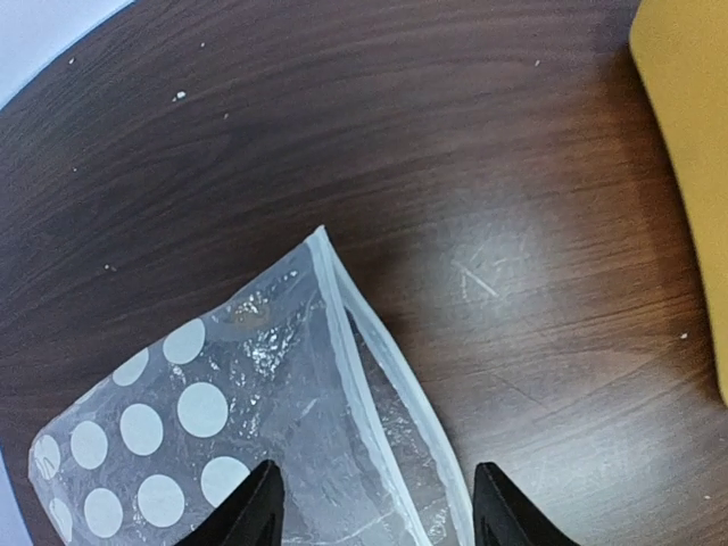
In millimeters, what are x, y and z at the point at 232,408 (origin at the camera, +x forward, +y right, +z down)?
(183, -73, 65)

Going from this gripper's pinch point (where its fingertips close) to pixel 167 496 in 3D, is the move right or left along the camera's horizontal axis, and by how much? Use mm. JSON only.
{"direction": "left", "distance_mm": 111}

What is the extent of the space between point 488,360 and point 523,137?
0.421ft

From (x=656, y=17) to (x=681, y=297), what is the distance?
0.162 metres

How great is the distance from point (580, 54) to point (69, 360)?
0.448 m

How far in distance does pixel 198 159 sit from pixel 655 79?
29.6 centimetres

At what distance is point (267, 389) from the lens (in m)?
0.187

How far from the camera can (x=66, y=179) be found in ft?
0.856

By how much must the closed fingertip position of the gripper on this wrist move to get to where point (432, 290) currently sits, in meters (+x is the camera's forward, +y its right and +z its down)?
(0.109, 0.030, -0.050)

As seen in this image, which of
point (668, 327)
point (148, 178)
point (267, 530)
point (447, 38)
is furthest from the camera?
point (148, 178)

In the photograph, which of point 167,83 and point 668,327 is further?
point 167,83

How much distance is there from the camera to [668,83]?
0.486ft

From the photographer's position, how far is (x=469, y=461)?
192 mm

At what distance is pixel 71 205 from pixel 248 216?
19.2 centimetres

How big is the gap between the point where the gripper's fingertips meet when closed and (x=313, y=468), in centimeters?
9.4

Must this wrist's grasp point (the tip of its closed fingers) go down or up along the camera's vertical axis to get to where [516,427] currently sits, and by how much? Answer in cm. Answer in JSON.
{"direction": "down", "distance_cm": 2.5}

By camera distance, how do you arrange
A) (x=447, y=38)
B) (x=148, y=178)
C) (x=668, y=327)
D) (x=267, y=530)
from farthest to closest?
(x=148, y=178) > (x=447, y=38) > (x=668, y=327) > (x=267, y=530)

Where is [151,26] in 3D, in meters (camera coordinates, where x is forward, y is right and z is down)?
(0.259, -0.207, -0.240)

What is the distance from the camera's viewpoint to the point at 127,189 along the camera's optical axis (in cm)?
24.4

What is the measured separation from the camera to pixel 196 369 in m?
0.188

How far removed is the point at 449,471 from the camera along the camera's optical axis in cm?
19.1

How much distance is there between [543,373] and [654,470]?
10.5 centimetres

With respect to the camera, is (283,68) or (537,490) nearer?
(537,490)

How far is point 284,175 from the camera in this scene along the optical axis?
0.221 metres

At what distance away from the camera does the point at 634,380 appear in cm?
17.9

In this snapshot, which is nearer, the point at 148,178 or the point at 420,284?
the point at 420,284

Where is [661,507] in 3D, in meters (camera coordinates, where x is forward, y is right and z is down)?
(0.167, 0.183, 0.142)
